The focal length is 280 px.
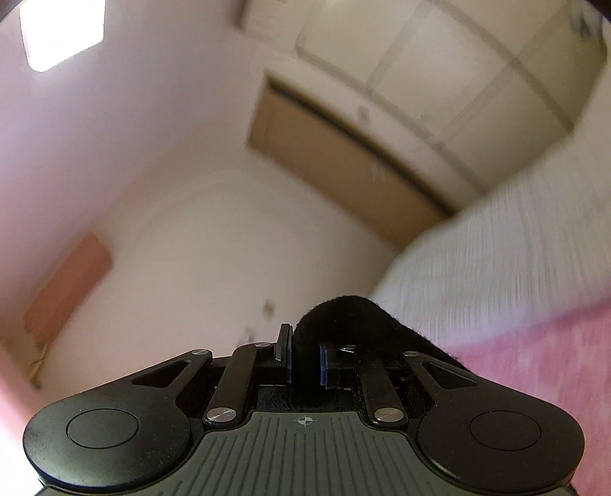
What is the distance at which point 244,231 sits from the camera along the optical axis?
2199 mm

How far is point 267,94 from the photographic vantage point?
1.992 metres

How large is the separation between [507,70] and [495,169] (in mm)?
745

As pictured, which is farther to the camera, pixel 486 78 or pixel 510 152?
pixel 510 152

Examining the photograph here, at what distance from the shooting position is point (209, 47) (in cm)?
158.0

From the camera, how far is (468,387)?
0.204 feet

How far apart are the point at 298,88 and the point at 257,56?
1.454 feet

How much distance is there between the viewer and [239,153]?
240.7 cm

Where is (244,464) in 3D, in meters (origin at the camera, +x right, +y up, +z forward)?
(-0.011, -0.037, 0.043)

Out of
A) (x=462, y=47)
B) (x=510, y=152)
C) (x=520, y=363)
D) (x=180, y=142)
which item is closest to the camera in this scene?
(x=520, y=363)

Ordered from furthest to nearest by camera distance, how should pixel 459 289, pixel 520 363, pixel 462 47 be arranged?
pixel 462 47
pixel 459 289
pixel 520 363

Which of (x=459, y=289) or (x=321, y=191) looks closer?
(x=459, y=289)

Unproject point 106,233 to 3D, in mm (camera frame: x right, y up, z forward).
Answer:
(-1534, 243, 1834)

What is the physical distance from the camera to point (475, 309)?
0.711 m

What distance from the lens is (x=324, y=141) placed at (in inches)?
83.64

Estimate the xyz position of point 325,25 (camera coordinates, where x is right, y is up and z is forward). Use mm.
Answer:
(142, 1595, 1404)

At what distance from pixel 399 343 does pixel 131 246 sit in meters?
2.231

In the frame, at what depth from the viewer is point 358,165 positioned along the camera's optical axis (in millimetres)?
2138

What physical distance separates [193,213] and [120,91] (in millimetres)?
1122

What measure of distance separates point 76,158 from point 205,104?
3.906 feet

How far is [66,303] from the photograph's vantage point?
1571mm

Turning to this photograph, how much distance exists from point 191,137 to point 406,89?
1873mm

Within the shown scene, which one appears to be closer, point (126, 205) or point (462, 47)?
point (462, 47)
